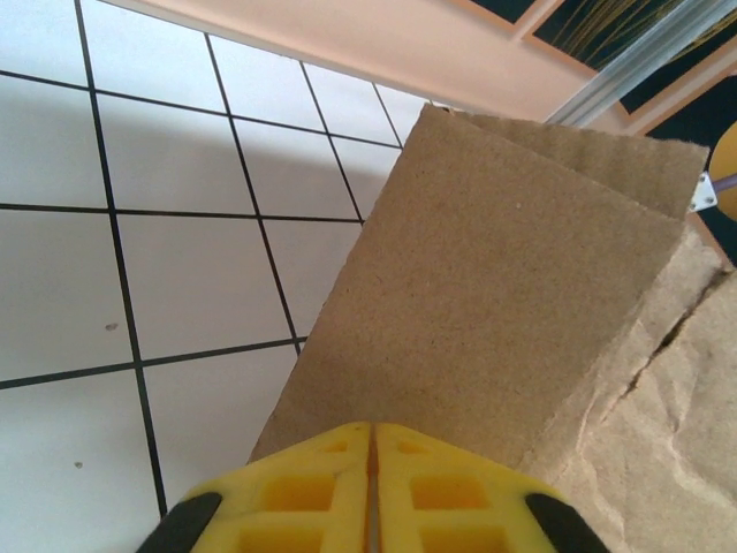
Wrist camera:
- lateral and vertical gripper move to the brown cardboard at pixel (494,298): right by 2.3 centimetres / up by 3.0 centimetres
- the brown cardboard at pixel (494,298) forward separation from the gripper tips along the tool axis: 0.7 centimetres
